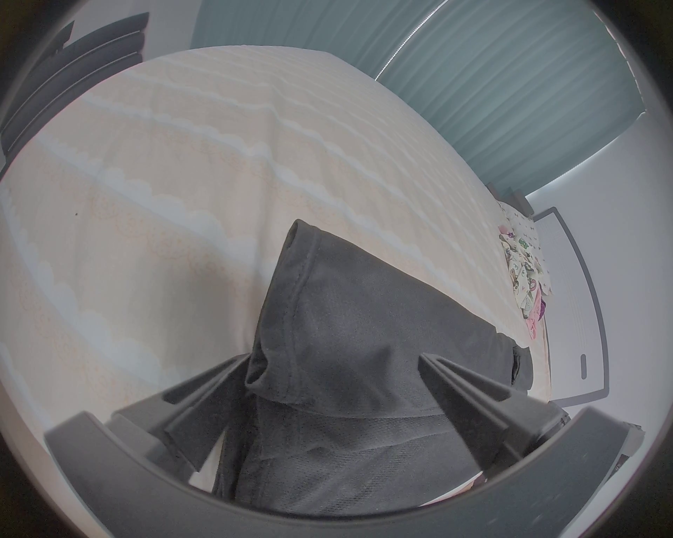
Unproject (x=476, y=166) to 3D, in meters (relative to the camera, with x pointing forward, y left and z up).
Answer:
(1.225, -1.242, 0.906)

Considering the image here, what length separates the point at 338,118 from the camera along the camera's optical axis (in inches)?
8.55

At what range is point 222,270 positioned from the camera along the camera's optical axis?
0.282ft

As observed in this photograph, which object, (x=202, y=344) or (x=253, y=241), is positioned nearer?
(x=202, y=344)

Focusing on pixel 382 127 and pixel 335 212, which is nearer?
pixel 335 212

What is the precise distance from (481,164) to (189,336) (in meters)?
1.988

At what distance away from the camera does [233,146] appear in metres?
0.114

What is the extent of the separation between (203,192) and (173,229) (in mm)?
30

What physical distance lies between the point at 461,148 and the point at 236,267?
5.971ft

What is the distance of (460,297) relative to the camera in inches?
7.83

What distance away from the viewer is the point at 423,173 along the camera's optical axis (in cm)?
29.4

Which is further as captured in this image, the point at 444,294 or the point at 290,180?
the point at 444,294

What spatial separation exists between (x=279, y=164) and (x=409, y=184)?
0.621ft

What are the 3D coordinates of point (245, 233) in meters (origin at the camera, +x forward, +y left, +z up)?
(0.099, 0.052, 0.021)

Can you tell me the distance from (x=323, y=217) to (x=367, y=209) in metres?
0.051

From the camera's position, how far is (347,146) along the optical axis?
191 mm

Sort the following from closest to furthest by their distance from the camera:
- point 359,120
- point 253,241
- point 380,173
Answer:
point 253,241, point 380,173, point 359,120

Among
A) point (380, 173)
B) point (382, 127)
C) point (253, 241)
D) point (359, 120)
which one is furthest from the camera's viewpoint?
point (382, 127)

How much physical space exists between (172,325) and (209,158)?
0.372 feet

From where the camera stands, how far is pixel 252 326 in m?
0.084

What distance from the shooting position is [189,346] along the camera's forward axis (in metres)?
0.066

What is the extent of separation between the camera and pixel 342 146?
0.186 m

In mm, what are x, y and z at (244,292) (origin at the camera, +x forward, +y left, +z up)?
(88, 47, -12)
